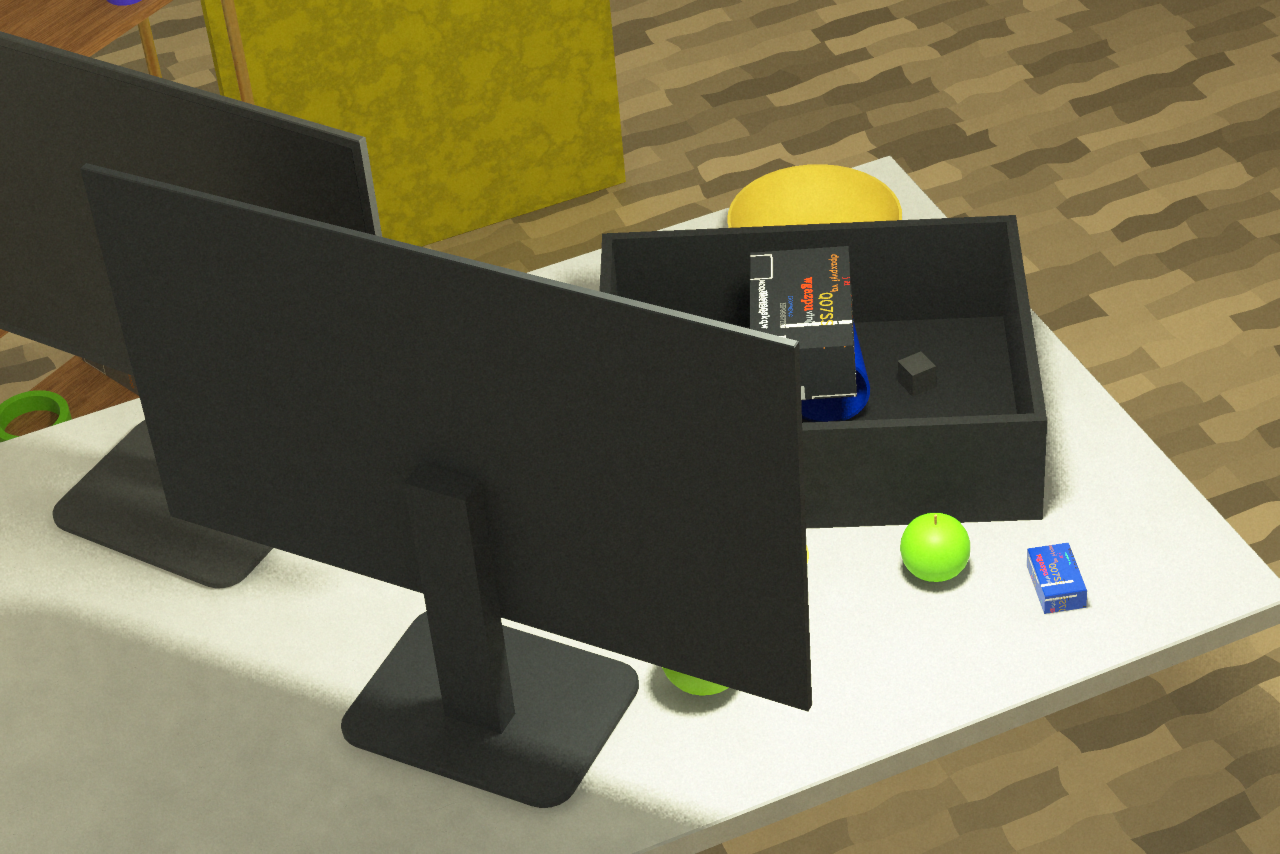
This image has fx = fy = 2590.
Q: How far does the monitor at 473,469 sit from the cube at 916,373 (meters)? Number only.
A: 0.60
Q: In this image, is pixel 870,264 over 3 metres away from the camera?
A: no
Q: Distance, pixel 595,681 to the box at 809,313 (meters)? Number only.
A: 0.40
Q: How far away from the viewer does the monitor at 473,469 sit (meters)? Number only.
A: 2.02
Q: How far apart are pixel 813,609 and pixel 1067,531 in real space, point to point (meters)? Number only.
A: 0.25
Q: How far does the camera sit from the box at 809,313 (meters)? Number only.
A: 2.36
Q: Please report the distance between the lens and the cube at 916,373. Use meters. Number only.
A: 2.47
